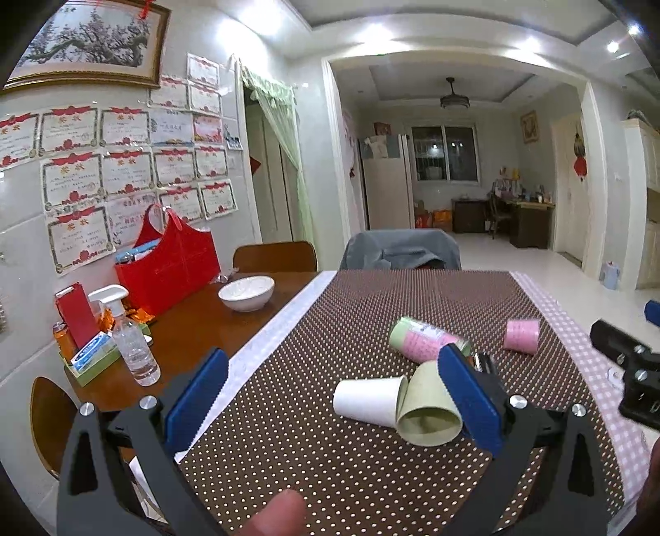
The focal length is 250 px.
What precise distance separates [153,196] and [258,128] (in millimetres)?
1657

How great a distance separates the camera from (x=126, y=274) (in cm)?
62.6

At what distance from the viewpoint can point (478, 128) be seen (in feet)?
11.863

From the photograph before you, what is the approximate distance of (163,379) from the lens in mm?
405

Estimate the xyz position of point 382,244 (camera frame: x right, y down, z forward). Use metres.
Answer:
(0.213, -0.132, 1.054)

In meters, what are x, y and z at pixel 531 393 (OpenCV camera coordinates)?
(0.304, 0.180, 0.264)

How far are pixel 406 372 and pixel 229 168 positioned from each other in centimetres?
142.1

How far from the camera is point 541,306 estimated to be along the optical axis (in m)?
0.469

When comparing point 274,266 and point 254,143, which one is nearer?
point 274,266

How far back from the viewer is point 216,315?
660 mm

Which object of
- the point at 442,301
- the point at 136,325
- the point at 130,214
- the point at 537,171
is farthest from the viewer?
the point at 537,171

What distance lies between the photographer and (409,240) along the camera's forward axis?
1.022m

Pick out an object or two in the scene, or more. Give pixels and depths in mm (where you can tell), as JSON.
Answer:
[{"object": "brown dotted tablecloth", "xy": [330, 330], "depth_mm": 534}, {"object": "white paper cup", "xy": [367, 400], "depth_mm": 282}, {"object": "red bag", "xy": [169, 264], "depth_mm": 740}, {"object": "white bowl", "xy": [246, 292]}, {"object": "pale green cup", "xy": [429, 408]}, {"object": "spray bottle", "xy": [132, 346], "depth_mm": 368}]

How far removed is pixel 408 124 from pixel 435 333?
15.981 feet

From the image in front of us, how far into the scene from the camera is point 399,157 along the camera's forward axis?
3.363m

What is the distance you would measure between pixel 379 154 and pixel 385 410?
12.400 feet

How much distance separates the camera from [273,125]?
1725mm

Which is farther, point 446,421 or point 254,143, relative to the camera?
point 254,143
